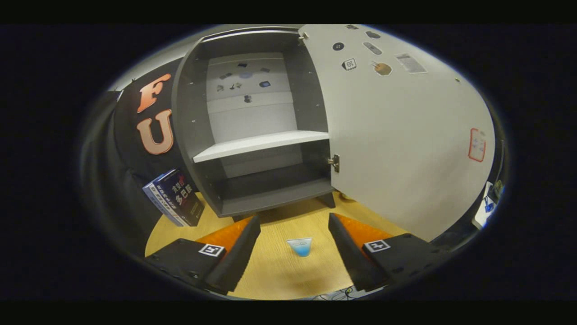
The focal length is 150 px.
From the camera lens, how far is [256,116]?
0.62m

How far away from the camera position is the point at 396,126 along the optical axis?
208 mm

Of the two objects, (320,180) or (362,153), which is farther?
(320,180)

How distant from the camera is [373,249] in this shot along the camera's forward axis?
6.7cm

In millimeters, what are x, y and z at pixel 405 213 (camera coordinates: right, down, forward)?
(238, 108, 227)

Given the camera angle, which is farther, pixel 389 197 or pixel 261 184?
pixel 261 184

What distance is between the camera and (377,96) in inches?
8.54

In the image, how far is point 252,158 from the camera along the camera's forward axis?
2.197 feet

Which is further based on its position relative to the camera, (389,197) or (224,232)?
(389,197)

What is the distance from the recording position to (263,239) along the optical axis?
41.6 centimetres

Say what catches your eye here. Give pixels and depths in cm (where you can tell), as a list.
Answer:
- white shelf (261, 143)
- dark blue book (178, 197): 44.1 cm
- grey cabinet (198, 135): 38.3 cm

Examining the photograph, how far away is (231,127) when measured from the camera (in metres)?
0.60

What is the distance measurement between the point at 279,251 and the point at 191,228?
0.40 metres

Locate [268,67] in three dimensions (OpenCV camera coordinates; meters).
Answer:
(-0.107, -0.544, 0.533)

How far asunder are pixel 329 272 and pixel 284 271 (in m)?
0.11

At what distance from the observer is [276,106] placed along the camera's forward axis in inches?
24.71

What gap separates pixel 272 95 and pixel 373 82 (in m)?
0.50

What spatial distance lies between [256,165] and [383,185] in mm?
557
